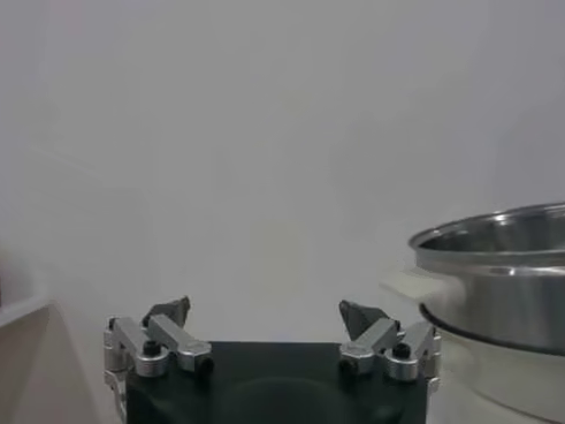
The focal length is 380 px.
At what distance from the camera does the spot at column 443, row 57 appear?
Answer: 69.3 cm
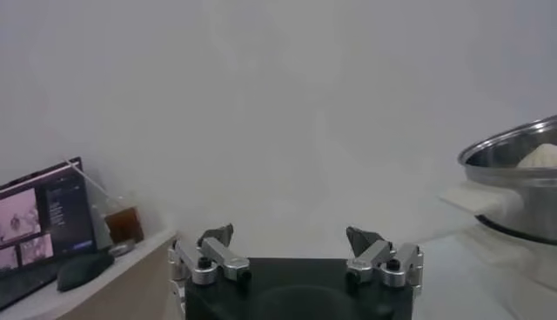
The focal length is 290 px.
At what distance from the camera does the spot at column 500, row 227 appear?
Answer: 31.9 cm
